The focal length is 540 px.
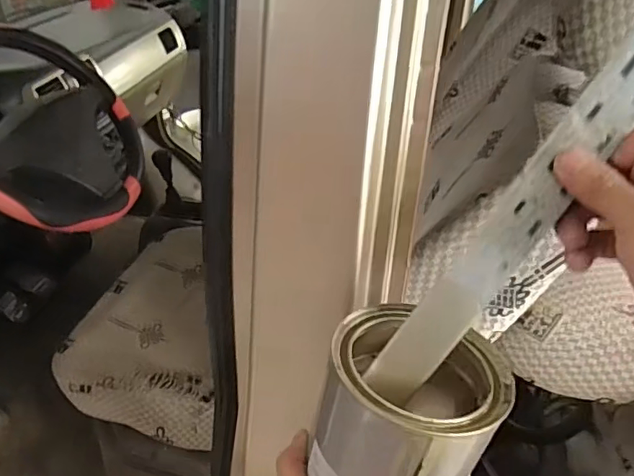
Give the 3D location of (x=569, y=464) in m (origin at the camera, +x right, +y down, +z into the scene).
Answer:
(0.448, 0.413, 1.016)

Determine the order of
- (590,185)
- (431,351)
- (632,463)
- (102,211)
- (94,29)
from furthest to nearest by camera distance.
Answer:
(94,29) > (102,211) > (632,463) > (431,351) > (590,185)

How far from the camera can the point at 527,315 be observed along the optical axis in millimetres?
617

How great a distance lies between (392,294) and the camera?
418 mm

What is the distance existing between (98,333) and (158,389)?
19.9cm

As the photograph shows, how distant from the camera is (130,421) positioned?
0.83 meters

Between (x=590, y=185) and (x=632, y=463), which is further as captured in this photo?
(x=632, y=463)

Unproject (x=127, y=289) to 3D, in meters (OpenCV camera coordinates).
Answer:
(-0.393, 0.106, 1.069)

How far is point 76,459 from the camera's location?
3.647ft

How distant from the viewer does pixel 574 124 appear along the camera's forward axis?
0.33 m

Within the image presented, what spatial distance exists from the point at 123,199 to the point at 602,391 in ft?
2.42

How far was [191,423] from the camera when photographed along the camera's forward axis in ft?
2.75

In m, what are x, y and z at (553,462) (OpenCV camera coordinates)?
(0.435, 0.424, 1.046)

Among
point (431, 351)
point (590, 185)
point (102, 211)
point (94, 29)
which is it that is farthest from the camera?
point (94, 29)

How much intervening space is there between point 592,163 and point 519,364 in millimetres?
372

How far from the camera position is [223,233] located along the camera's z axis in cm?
42.7

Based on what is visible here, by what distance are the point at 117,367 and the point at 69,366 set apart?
8.7 cm

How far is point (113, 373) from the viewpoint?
862mm

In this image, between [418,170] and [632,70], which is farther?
[418,170]

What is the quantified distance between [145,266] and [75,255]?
0.54 meters

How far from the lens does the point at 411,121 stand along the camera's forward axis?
36.7cm

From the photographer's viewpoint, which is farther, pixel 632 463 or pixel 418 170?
pixel 632 463

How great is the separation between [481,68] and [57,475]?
48.01 inches
